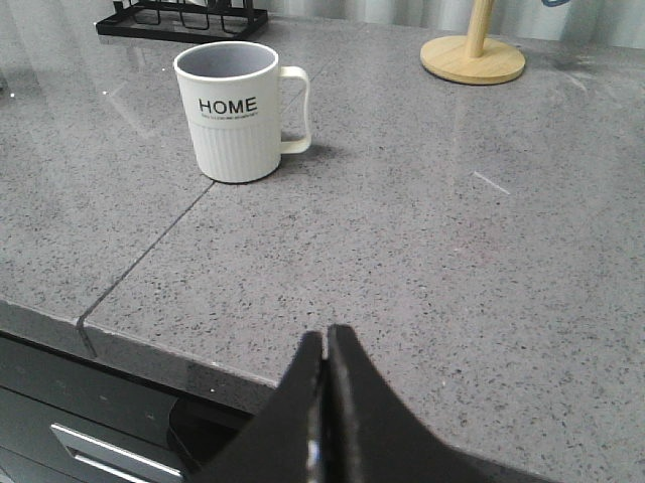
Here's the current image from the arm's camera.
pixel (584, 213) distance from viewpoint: 39.2cm
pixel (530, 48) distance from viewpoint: 66.7cm
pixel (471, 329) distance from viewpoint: 30.7cm
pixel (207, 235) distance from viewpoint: 37.9cm
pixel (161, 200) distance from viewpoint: 41.6cm
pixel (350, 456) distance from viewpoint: 7.0cm
